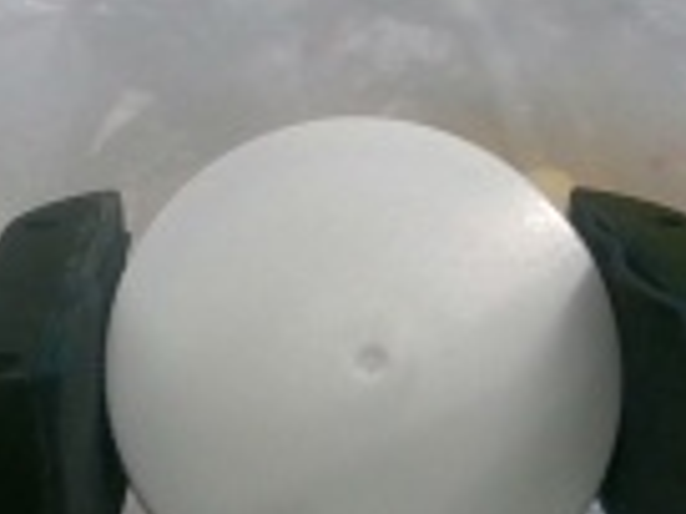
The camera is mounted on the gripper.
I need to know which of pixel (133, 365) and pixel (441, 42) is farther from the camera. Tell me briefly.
It would be pixel (441, 42).
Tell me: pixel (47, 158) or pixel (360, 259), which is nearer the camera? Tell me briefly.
Pixel (360, 259).
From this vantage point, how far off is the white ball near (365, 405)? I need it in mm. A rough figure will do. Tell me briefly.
76 millimeters, roughly.
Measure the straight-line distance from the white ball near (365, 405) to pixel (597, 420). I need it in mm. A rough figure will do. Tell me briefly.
About 17 millimeters.
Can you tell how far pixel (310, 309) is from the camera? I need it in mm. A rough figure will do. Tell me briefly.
Estimated at 78 millimeters.
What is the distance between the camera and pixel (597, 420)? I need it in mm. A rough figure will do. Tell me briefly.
Its depth is about 80 millimeters.
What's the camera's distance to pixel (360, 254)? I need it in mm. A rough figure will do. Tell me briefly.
I'd say 79 millimeters.
